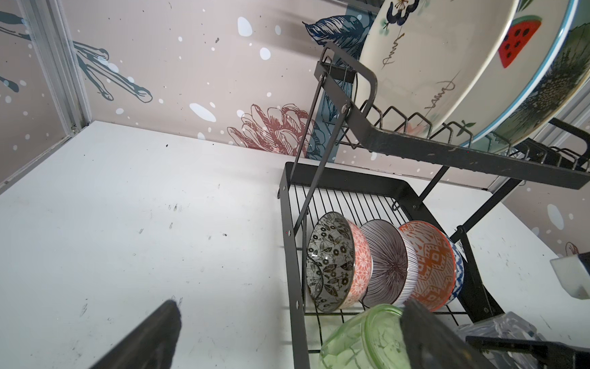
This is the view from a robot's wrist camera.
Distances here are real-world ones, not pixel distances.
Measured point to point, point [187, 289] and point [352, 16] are 55.3 centimetres apart.
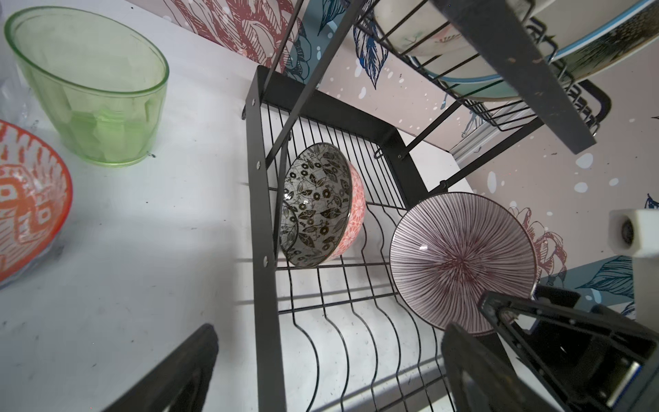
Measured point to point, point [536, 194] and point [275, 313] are 77.8 centimetres apart.
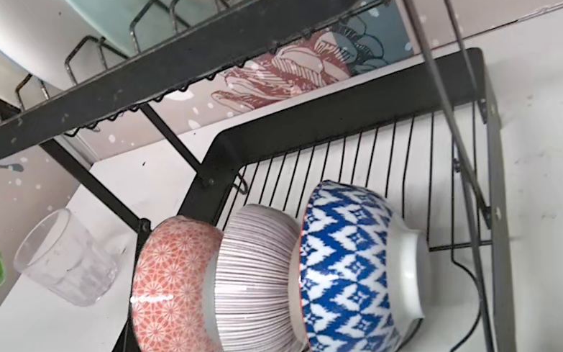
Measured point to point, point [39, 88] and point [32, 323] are 46.2 centimetres apart.
